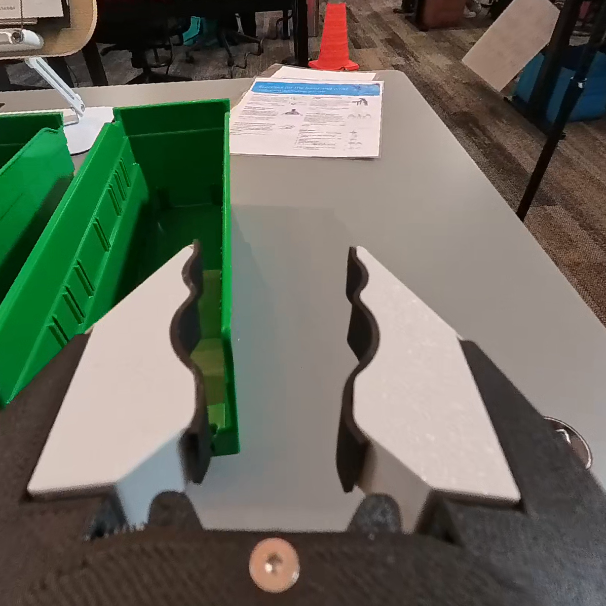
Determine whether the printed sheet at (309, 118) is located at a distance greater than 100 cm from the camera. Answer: No
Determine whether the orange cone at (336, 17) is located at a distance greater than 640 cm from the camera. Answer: No
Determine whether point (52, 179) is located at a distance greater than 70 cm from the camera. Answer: No
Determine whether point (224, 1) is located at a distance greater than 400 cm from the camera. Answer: No
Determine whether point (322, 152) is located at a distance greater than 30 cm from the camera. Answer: Yes
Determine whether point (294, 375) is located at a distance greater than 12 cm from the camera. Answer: Yes
